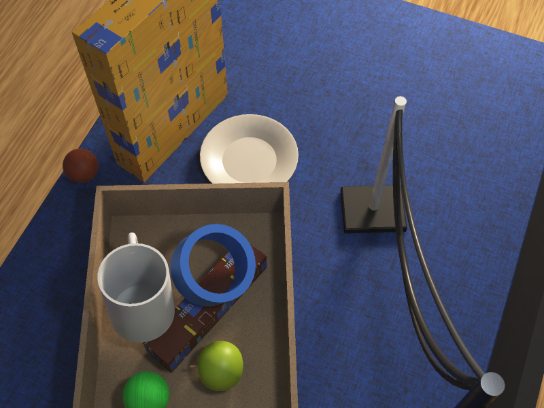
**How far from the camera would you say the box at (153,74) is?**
~93.6 centimeters.

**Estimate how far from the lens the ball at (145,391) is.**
~86.9 centimeters.

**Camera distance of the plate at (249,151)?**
~110.0 centimeters.

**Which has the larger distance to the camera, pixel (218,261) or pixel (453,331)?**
Pixel (218,261).

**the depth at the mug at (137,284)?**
~94.9 centimeters.

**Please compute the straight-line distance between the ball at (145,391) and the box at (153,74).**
~39.4 centimeters.

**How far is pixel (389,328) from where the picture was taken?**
~97.0 centimeters.

